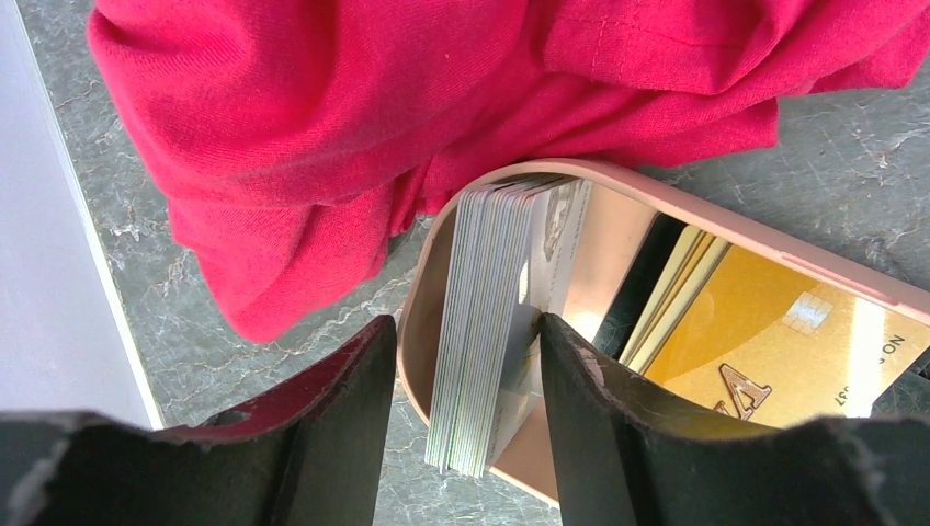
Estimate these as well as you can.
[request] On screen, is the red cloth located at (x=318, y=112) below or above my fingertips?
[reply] Above.
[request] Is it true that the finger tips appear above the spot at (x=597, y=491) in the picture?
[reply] Yes.
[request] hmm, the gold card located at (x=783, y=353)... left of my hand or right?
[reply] Right.
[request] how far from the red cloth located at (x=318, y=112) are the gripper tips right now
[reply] 81 millimeters.
